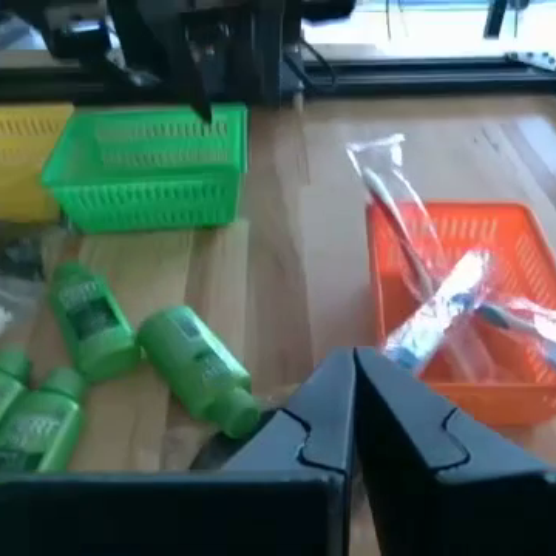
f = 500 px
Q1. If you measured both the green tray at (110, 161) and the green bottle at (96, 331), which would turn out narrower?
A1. The green bottle

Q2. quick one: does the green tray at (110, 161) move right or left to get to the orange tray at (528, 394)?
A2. Right

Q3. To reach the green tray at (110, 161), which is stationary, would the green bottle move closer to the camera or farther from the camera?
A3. Farther

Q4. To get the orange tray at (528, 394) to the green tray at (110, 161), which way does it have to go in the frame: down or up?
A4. Up

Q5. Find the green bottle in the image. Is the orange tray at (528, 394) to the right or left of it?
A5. Right

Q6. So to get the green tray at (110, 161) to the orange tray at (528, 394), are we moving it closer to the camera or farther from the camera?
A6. Closer

